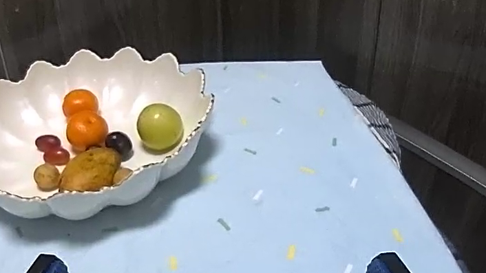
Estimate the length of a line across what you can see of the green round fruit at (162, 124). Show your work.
Actual size: about 4.7 cm
Endpoints: (139, 137), (179, 116)
Apparent size = sqrt((179 - 139)^2 + (137 - 116)^2) = 45 px
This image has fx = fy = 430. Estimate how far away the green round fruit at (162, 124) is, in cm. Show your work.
Depth = focal length * actual size / apparent size = 430 * 4.7 / 45 = 44.9 cm
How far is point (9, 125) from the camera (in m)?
0.471
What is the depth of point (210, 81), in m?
0.594
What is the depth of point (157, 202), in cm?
39.7
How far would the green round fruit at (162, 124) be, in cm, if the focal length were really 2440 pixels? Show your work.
Depth = focal length * actual size / apparent size = 2440 * 4.7 / 45 = 254.8 cm
